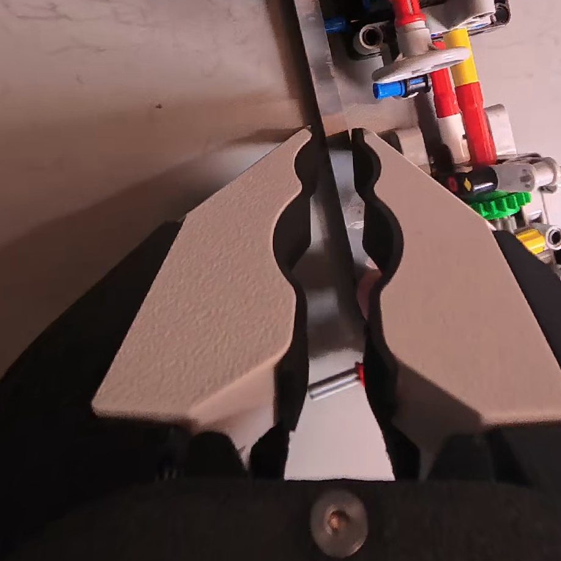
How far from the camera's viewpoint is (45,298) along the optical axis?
0.478ft

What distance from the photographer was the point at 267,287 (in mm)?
84

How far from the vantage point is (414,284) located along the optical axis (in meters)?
0.08

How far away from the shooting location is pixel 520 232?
0.468 ft

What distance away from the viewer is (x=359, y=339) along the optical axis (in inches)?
6.58

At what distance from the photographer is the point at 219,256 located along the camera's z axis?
0.09 metres

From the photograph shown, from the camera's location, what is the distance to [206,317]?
8.1 cm

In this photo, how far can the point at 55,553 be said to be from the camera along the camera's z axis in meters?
0.06
